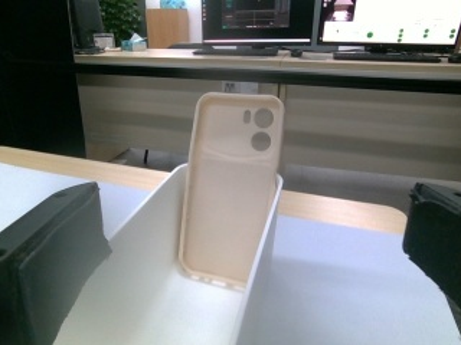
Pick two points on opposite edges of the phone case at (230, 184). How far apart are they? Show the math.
True size ≈ 16.9 cm
Endpoints: (219, 279), (242, 95)
Size in the image = √((242 - 219)² + (279 - 95)²) = 185 px
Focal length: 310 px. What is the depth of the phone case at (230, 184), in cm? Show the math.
Depth = focal length · true size / size in the image = 310 · 16.9 / 185 = 28.3 cm
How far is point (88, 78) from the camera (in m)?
1.648
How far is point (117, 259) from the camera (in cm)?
20.3
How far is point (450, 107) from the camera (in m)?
1.232
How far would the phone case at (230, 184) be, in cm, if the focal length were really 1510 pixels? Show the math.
Depth = focal length · true size / size in the image = 1510 · 16.9 / 185 = 137.9 cm
